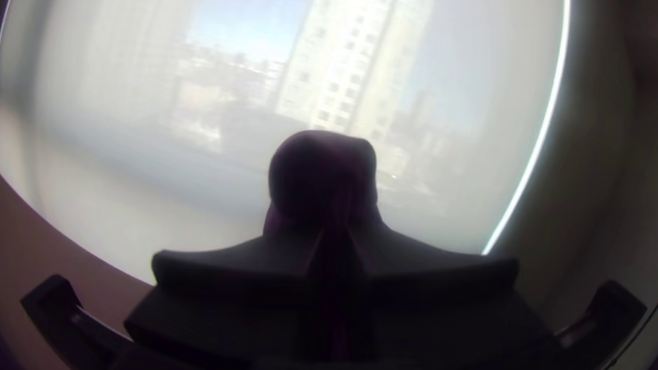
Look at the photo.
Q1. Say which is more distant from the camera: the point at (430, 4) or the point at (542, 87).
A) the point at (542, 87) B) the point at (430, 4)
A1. A)

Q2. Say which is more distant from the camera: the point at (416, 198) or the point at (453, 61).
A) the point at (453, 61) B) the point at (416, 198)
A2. B)

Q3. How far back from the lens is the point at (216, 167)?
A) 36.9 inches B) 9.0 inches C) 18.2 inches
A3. C)

